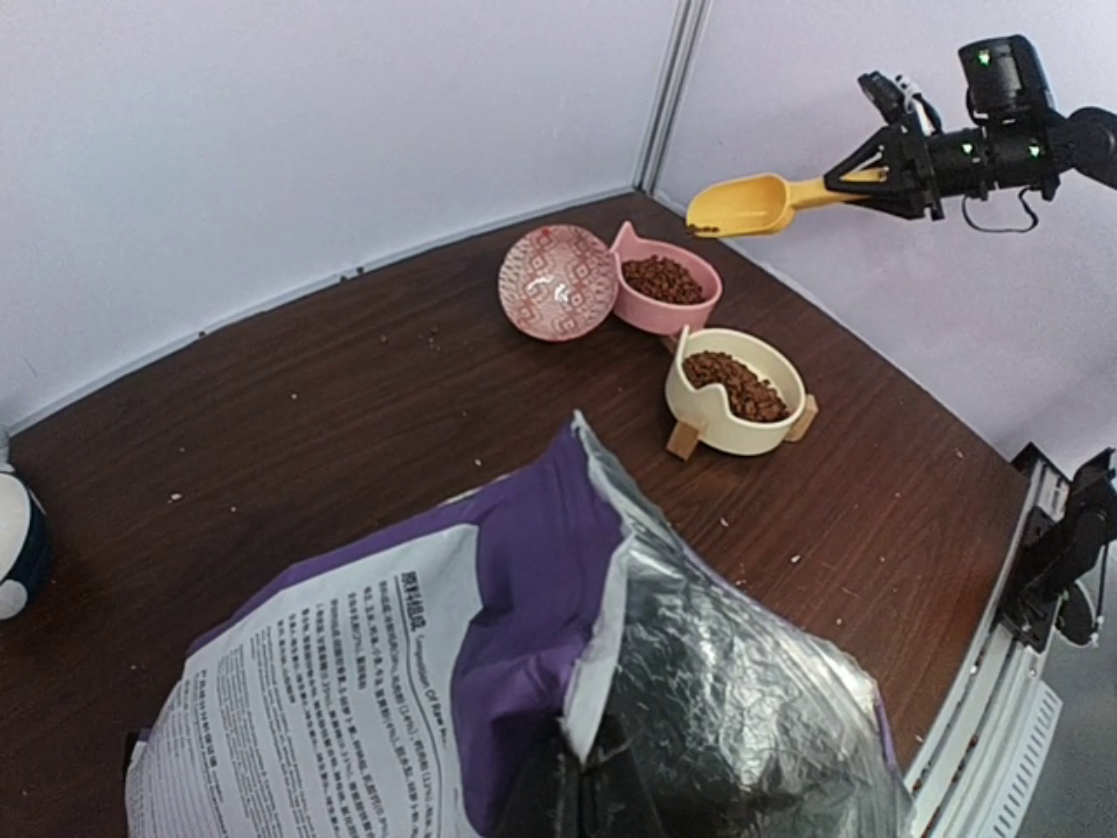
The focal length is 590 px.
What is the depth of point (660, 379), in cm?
56.9
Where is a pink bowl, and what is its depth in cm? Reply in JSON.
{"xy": [561, 274], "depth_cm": 58.0}
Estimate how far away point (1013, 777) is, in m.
0.34
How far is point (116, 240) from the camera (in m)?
0.40
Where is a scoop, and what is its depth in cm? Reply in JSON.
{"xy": [758, 205], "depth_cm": 52.6}
